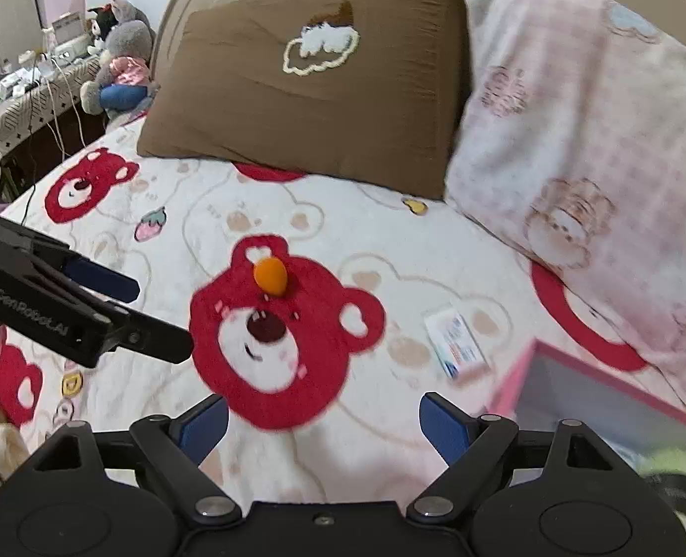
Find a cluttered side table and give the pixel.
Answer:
[31,96]

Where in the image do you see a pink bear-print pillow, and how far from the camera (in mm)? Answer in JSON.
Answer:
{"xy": [589, 136], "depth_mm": 338}

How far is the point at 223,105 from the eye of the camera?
0.580m

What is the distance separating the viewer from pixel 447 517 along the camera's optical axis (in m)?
0.050

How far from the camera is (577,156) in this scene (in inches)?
14.11

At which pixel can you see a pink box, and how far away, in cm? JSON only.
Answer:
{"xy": [515, 394], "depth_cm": 24.5}

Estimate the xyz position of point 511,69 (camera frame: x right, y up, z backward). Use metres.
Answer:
(0.205, 0.258, -0.363)

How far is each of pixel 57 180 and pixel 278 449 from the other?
0.778 m

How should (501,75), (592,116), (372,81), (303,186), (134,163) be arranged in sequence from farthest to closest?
1. (134,163)
2. (303,186)
3. (372,81)
4. (501,75)
5. (592,116)

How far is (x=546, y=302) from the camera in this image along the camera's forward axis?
418 millimetres

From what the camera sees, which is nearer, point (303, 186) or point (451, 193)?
point (451, 193)

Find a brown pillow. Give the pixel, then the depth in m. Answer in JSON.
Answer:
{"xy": [316, 71], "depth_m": 0.495}

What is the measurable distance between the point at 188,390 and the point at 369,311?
8.81 inches

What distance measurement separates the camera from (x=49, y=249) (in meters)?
0.174

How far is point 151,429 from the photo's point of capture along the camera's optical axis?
7.7 centimetres

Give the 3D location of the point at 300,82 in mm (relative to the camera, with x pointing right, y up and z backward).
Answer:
(-61, 304, -512)

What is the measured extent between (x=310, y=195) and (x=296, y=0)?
0.356 metres

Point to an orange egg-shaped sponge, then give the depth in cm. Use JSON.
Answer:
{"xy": [270, 276], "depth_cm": 43.1}

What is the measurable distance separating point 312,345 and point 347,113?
12.98 inches

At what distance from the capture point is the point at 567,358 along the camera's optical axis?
26.6cm

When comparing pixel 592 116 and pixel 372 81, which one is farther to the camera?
pixel 372 81

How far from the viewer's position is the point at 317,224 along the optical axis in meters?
0.516
